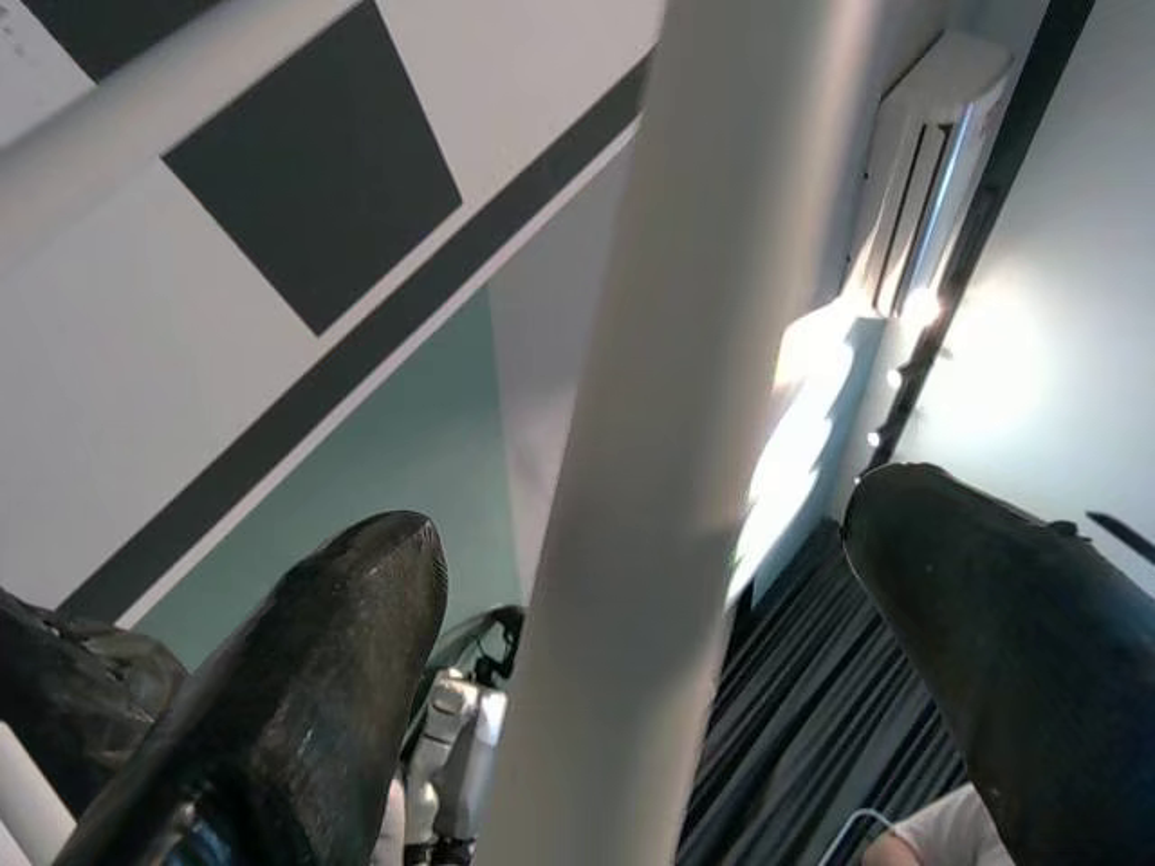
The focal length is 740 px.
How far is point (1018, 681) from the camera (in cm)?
6.6
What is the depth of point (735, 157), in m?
0.108
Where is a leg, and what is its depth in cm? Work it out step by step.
Pixel: (704, 361)
Endpoints: (574, 408), (755, 450)
Span in the image = sqrt((755 - 574)^2 + (450 - 408)^2) = 186 px
Actual span: about 2.8 cm
Depth = focal length * actual span / span in the image = 740 * 2.8 / 186 = 11.1 cm
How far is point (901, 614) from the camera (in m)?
0.088
